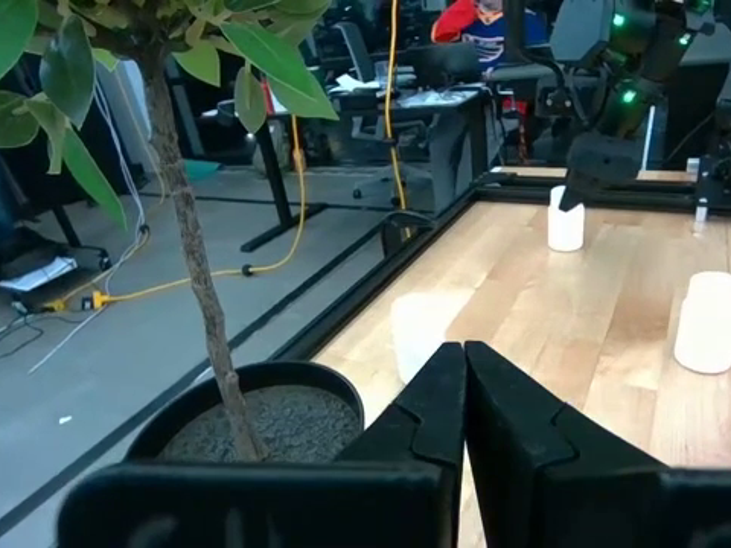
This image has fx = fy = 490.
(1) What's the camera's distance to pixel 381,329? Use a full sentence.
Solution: The distance from the camera to pixel 381,329 comes out to 0.48 m.
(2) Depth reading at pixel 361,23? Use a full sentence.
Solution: The estimated depth of pixel 361,23 from the camera is 2.70 m.
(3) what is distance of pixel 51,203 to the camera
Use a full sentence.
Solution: The distance from the camera to pixel 51,203 comes out to 3.13 m.
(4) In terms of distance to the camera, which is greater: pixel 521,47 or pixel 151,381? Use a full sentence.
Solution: Of pixel 521,47 and pixel 151,381, the one sitting further away is pixel 151,381.
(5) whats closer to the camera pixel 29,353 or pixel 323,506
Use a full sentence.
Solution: Between pixel 29,353 and pixel 323,506, the one that comes first in depth is pixel 323,506.
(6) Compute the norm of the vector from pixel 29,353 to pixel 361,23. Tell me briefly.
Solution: The estimated distance from pixel 361,23 to pixel 29,353 is 2.25 m.
